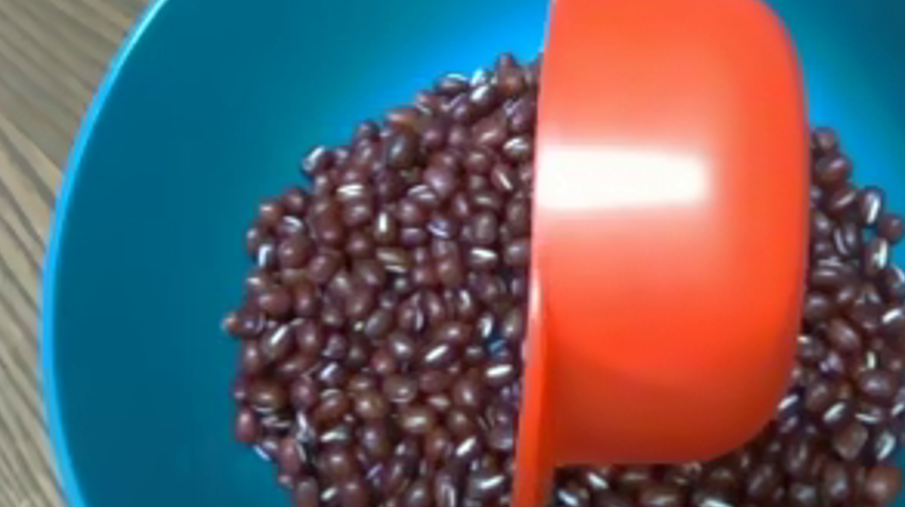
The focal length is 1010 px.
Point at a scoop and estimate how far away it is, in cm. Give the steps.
Position in the image: (668, 264)
Edge pixels: (530, 298), (799, 316)
Apparent size = √((799 - 530)² + (316 - 298)²) = 270 px
True size ≈ 2.9 cm
Distance = focal length × true size / apparent size = 1010 × 2.9 / 270 = 10.8 cm
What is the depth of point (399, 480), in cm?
18.8
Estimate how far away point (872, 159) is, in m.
0.200
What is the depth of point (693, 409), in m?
0.109
